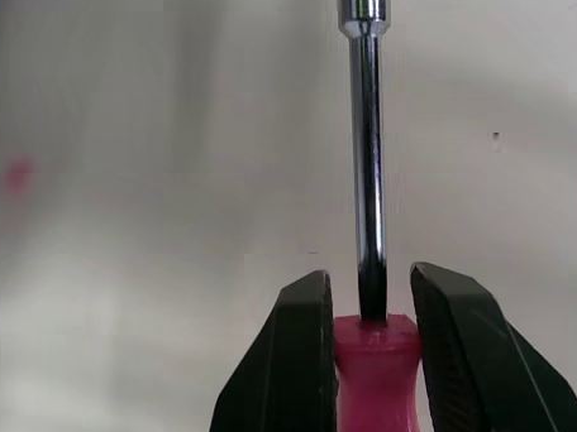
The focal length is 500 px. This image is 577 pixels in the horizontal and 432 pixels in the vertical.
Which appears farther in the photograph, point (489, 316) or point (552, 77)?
point (552, 77)

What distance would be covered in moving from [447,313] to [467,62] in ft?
0.201

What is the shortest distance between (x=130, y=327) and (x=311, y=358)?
0.087 meters

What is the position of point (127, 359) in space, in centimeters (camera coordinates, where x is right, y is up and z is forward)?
(-4.5, -4.1, 14.3)

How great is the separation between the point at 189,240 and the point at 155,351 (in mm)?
35

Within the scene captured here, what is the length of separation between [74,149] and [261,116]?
1.90 inches

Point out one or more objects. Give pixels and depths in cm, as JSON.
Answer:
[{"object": "pink-handled screwdriver", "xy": [363, 158], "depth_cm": 9.1}]

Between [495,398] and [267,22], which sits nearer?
[495,398]

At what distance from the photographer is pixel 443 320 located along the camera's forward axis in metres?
0.074

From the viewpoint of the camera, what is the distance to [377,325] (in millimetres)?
93

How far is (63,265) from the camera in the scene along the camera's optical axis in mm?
138

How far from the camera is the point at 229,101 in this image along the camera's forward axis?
0.119 metres

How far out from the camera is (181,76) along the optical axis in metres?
0.120

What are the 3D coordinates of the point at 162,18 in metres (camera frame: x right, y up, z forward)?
(-0.028, 0.045, 0.118)

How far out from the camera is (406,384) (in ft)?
0.291

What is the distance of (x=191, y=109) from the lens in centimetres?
12.2

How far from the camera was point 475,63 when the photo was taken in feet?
0.352

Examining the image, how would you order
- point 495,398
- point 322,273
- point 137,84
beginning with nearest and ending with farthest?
point 495,398, point 322,273, point 137,84
